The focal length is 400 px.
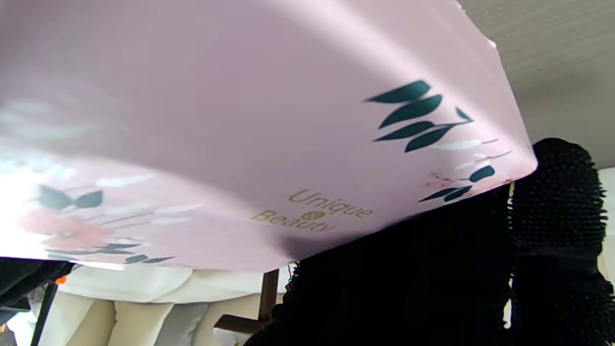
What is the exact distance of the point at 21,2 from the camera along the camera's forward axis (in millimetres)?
44

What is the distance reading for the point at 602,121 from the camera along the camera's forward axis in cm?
29.2

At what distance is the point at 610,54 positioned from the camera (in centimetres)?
21.4

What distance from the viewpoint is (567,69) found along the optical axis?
0.233m

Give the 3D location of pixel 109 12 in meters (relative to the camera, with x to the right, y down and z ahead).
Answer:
(-0.022, -0.018, 0.046)

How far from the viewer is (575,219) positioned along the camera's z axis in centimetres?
9.2

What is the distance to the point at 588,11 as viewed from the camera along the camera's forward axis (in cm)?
18.4

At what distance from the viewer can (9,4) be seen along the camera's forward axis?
0.146 ft

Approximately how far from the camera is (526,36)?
0.209m

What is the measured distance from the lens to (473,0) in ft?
0.616
